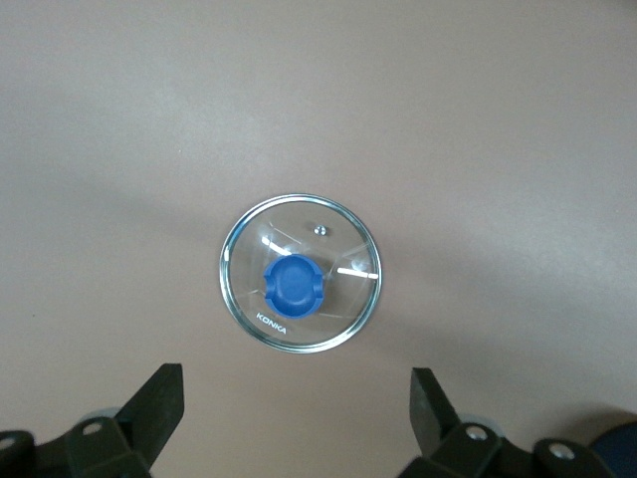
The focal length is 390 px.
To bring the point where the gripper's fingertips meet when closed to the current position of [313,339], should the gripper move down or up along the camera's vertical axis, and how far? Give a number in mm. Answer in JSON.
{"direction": "down", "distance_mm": 42}

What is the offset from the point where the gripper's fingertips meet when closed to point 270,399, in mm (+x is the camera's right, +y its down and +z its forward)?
(-48, 114, 269)

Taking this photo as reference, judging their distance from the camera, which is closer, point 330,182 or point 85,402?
point 330,182

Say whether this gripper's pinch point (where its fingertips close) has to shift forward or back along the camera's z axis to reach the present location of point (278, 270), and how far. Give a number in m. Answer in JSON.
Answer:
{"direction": "forward", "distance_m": 0.198}

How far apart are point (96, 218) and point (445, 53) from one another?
0.402 m

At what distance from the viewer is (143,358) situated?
17.08 inches

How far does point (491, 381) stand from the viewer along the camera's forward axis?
419mm

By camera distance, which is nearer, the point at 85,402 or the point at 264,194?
the point at 264,194

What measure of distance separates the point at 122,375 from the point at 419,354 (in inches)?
13.22

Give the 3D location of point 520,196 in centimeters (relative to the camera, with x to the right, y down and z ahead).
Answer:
(20.3, -4.8, 39.3)

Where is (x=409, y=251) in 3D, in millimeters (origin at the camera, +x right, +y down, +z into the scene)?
(92, 9, 405)

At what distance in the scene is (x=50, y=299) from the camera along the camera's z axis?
43.0 centimetres

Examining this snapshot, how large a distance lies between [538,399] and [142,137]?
0.511 m

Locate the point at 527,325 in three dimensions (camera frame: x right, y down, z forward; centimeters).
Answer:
(21.9, 8.7, 40.9)

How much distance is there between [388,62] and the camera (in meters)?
0.382

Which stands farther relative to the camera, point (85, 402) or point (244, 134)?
point (85, 402)

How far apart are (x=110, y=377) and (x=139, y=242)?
0.535 ft

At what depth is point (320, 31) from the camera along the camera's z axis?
0.381 metres

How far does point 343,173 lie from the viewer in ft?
1.305

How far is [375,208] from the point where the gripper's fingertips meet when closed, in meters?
0.265

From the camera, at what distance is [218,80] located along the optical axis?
39.1 cm

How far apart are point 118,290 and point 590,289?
50.8cm

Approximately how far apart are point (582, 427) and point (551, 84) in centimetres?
36.8

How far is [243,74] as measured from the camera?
38.9 cm

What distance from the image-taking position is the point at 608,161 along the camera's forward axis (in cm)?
38.4
